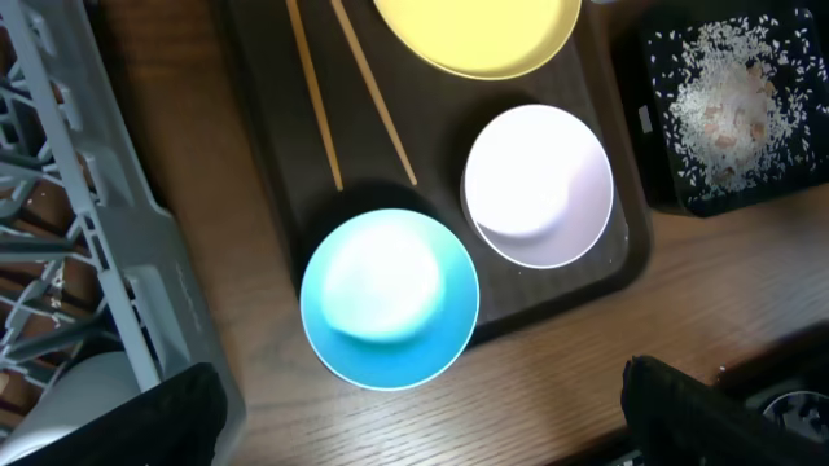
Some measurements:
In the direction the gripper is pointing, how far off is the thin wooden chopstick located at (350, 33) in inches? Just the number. 11.4
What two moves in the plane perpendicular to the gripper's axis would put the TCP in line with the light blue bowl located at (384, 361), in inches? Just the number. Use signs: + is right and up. (-0.9, -5.7)
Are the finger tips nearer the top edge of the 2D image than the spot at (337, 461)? yes
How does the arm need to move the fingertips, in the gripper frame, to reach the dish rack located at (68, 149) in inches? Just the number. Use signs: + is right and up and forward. (-6.3, +0.9, +4.6)
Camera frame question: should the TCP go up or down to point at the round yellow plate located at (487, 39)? up
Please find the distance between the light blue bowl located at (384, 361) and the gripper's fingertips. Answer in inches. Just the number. 8.5
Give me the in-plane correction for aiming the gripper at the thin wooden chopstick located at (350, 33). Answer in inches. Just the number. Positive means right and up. (-2.0, +2.7)
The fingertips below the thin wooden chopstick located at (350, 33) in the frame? yes
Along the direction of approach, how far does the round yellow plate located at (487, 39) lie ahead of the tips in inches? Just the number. 12.3
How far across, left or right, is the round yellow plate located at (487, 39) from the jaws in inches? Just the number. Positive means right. +2.3
